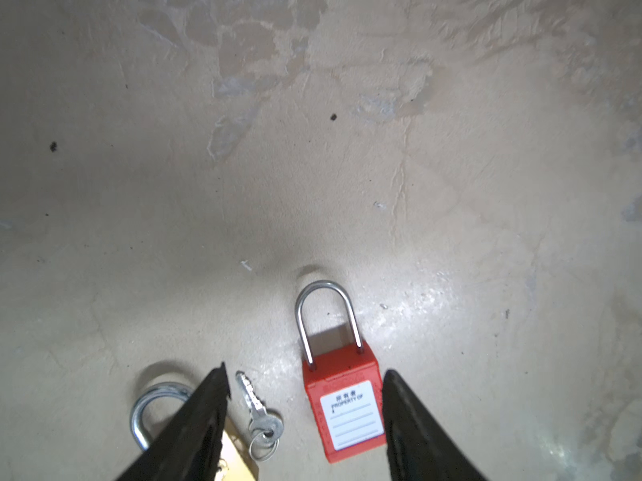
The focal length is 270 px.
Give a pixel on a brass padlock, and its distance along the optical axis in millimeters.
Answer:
(156, 410), 147 millimeters

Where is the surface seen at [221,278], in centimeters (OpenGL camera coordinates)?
(-5.4, -1.9, -14.1)

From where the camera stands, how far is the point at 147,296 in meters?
0.137

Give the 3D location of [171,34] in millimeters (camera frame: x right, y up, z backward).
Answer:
(-71, 91, -121)

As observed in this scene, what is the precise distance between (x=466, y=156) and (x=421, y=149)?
0.087ft

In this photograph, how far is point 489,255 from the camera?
6.36 inches

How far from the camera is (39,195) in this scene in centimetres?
12.3

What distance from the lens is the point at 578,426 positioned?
0.189 m

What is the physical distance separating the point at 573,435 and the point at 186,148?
28.6 centimetres

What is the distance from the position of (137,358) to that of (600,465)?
0.984 ft

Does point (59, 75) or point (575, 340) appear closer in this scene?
point (59, 75)

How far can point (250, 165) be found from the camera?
135mm

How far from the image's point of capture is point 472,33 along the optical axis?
0.141 meters

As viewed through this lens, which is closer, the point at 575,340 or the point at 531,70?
the point at 531,70

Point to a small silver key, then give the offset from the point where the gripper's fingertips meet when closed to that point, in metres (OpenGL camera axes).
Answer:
(259,410), offset (-0.029, -0.041, -0.058)

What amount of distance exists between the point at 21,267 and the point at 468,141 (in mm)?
239

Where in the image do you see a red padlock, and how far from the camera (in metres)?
(346, 412), 0.141 metres

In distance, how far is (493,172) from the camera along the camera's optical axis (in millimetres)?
154

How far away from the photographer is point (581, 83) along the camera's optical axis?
0.506 ft

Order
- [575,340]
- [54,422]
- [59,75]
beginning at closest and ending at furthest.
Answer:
[59,75] → [54,422] → [575,340]
